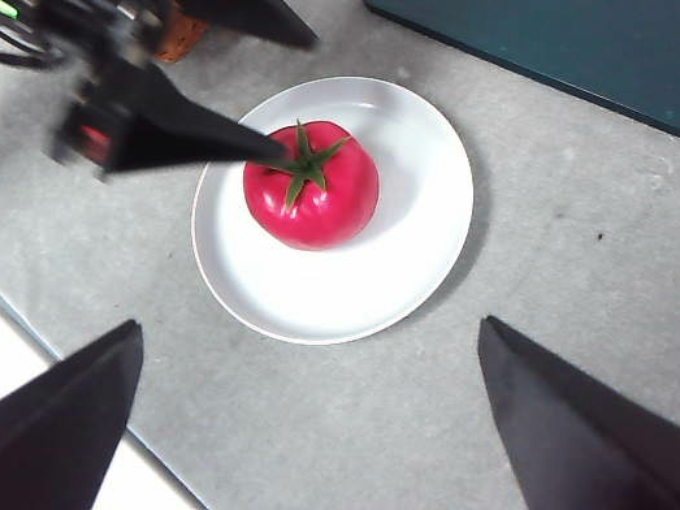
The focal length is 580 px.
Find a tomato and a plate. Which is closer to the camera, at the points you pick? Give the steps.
Tomato: pixel (313, 198), depth ~ 32.7 cm
Plate: pixel (342, 294), depth ~ 36.0 cm
Comparison: 32.7 < 36.0
Answer: tomato
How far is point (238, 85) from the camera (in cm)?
45.8
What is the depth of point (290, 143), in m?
0.341
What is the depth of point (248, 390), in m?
0.356
